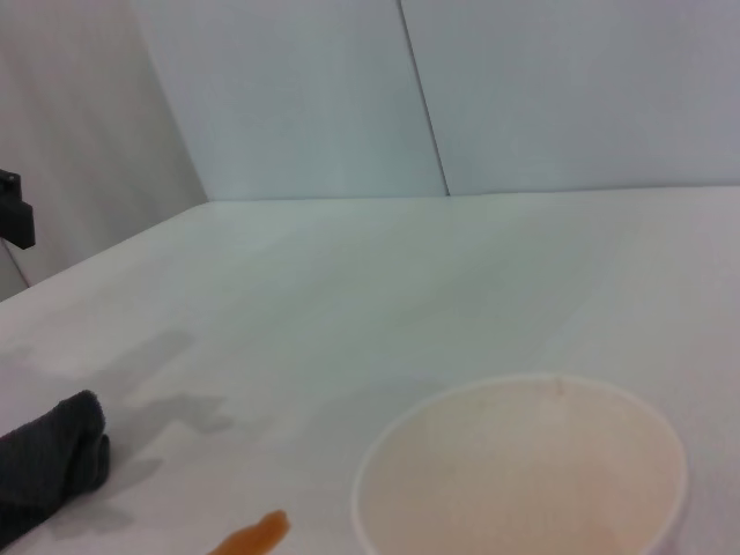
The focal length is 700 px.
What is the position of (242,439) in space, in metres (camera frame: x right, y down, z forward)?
(-0.067, 0.080, 0.350)

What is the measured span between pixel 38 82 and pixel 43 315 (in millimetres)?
849

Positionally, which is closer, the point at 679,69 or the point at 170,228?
the point at 679,69

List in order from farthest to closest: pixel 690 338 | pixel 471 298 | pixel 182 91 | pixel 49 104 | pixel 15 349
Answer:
pixel 49 104 → pixel 182 91 → pixel 15 349 → pixel 471 298 → pixel 690 338

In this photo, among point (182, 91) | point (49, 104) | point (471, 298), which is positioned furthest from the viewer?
point (49, 104)

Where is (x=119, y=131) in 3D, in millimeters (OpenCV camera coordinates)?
(-445, -257, 1220)

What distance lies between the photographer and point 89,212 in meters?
1.435

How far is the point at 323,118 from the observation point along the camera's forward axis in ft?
2.194

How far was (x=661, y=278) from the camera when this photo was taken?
37.5cm

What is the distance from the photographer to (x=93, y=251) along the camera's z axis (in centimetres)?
152.2

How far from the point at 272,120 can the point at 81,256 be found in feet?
3.353

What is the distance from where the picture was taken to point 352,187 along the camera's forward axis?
690 mm

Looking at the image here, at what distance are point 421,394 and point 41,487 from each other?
179mm

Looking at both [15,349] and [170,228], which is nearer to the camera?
[15,349]

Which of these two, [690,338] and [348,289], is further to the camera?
[348,289]

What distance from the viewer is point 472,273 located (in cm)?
45.2

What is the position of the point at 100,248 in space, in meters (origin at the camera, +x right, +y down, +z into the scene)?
(-0.587, -0.068, 1.493)

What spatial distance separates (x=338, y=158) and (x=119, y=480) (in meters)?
0.409

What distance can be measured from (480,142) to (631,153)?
0.122 metres

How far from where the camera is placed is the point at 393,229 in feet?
1.883

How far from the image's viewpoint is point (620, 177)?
0.501 metres

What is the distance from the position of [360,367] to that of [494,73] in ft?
0.865

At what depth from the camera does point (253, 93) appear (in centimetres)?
71.8
